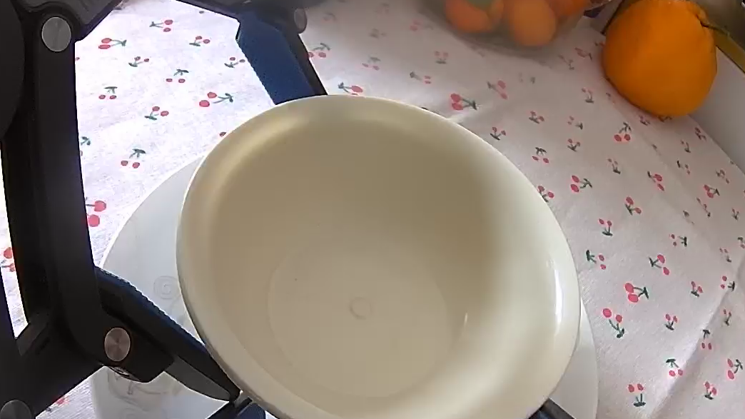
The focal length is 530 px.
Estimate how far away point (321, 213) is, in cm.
15.6
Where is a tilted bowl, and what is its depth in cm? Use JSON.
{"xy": [375, 272], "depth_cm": 15.7}
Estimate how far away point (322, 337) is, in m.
0.14
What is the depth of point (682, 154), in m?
0.37
